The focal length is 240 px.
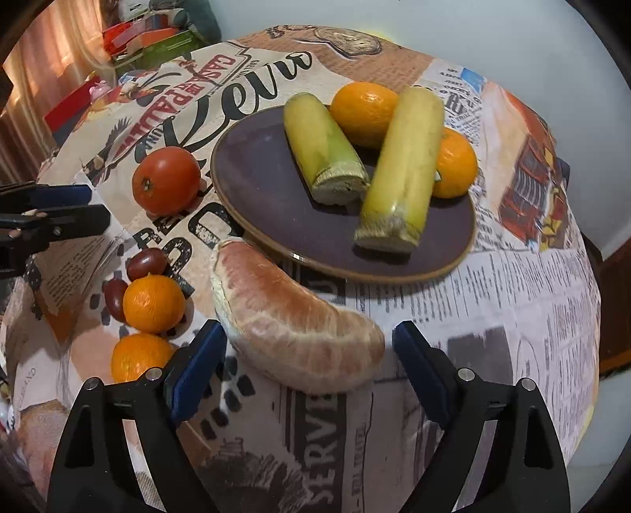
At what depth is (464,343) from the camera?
11.5cm

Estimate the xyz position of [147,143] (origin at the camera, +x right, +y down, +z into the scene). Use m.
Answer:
(-0.154, -0.113, 0.176)

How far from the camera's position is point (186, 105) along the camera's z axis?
0.223m

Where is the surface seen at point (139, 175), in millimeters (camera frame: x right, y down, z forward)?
(-110, -56, 123)

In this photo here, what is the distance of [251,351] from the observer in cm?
9.4

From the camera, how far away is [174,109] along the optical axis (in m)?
0.216

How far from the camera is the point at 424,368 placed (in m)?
0.076

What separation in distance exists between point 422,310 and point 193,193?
16.1 centimetres

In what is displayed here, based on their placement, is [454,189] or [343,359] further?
[454,189]

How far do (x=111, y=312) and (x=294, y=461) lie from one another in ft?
0.409

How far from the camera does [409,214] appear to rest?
10.1 cm

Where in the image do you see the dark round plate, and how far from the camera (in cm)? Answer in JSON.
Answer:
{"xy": [252, 170], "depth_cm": 15.0}

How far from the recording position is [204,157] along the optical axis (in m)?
0.177

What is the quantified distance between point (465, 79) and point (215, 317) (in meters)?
0.500

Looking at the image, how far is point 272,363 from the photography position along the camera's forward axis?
9.2 cm

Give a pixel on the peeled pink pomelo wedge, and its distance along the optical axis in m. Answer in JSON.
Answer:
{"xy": [292, 332], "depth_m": 0.096}

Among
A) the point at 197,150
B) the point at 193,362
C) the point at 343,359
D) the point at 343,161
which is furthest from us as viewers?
the point at 197,150

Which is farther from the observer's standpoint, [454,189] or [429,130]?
[454,189]

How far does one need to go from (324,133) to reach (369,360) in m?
0.127
